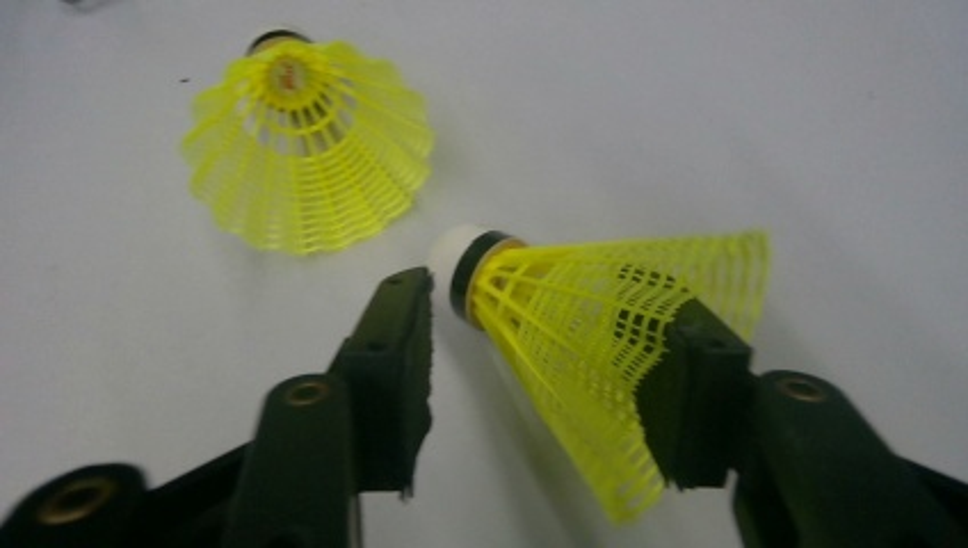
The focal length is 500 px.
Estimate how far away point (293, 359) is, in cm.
15.0
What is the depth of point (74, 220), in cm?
17.6
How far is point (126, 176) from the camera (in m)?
0.181
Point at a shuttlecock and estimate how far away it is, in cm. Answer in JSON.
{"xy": [307, 144], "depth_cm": 17.1}
